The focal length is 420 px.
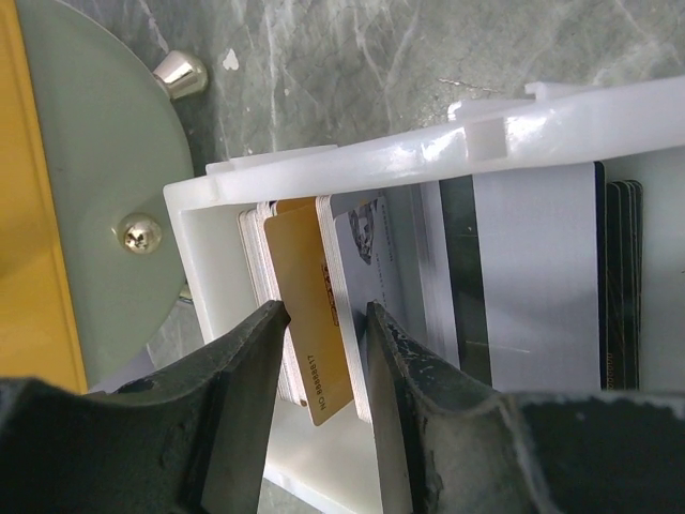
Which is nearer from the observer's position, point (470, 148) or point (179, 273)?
point (470, 148)

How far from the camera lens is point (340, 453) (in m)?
0.16

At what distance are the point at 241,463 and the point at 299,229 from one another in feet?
0.24

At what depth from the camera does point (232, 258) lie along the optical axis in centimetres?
16.2

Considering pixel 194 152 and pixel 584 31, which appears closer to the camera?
pixel 584 31

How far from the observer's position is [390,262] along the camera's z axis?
158mm

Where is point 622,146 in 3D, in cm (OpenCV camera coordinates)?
(4.8, -1.9, 7.0)

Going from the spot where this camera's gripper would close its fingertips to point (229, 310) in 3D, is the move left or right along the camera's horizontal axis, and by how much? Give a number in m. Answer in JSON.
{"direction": "left", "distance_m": 0.046}

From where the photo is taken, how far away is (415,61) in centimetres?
15.9

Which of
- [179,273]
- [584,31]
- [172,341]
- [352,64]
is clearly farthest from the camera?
[172,341]

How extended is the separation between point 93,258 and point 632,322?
23.7 centimetres

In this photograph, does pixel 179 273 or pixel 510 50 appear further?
pixel 179 273

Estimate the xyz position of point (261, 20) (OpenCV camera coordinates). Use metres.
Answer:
(-0.039, -0.117, 0.204)

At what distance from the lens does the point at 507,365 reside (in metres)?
0.13

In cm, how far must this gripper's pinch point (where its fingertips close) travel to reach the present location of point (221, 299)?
5.0

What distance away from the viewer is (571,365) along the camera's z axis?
0.12 metres

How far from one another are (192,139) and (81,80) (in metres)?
0.10

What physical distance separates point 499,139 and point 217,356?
0.241ft

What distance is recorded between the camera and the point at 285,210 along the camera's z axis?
13.8cm

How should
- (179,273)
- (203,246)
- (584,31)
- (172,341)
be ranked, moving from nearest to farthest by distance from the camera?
(584,31) < (203,246) < (179,273) < (172,341)

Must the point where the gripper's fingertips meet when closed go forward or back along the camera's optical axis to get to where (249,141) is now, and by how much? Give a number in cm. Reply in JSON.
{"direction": "forward", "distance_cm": 8.7}

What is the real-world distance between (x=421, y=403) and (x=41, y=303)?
21.3 centimetres

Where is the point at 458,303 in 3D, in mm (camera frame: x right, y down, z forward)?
(43, 16, 155)

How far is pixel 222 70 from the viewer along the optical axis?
0.768 feet

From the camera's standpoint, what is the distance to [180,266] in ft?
0.86

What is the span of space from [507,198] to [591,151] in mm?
44

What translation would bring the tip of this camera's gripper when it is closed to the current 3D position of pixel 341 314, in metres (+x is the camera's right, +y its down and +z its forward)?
(-0.001, -0.001, -0.008)
